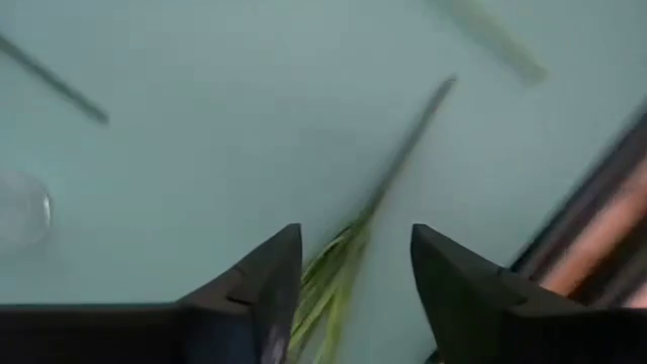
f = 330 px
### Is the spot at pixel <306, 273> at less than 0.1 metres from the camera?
no

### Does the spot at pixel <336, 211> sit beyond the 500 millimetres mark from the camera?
no

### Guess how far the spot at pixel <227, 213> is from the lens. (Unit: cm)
approximately 22.6 centimetres

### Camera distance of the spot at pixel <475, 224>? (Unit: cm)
approximately 21.0 centimetres

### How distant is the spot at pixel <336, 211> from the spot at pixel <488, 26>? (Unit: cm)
approximately 14.2 centimetres

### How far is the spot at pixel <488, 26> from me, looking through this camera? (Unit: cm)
approximately 18.4 centimetres

